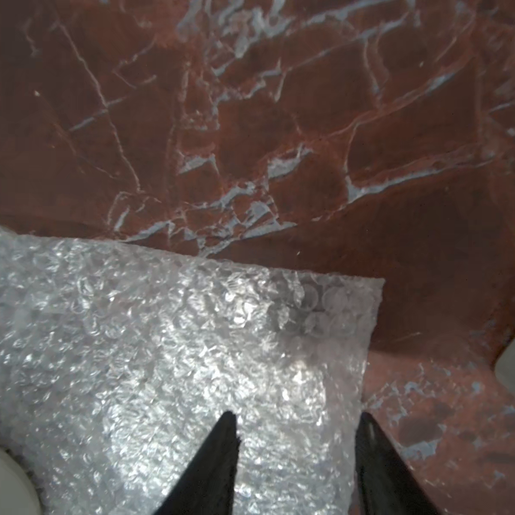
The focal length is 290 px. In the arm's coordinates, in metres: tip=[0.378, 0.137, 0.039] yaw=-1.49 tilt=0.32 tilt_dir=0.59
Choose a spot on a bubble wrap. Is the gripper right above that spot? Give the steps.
Bubble wrap: pixel (81, 351)
Where the gripper would land: (306, 372)
Gap right in the picture: about -0.110 m
Gap up in the picture: about 0.000 m
Picture right, in the arm's axes = (cos(yaw), sin(yaw)) = (cos(-1.49), sin(-1.49)) = (0.081, -0.997)
Picture up, in the arm's axes = (-sin(yaw), cos(yaw)) = (0.997, 0.081)
Move = gap right * picture right + gap up * picture up = -0.110 * (0.081, -0.997) + 0.000 * (0.997, 0.081) = (-0.009, 0.110) m
New position = tip + move = (0.378, 0.137) + (-0.009, 0.110) = (0.369, 0.247) m
Distance to move = sqrt((-0.009)^2 + 0.110^2) = 0.110 m
Lined up (within 0.02 m)? 0.110 >= 0.02, so no
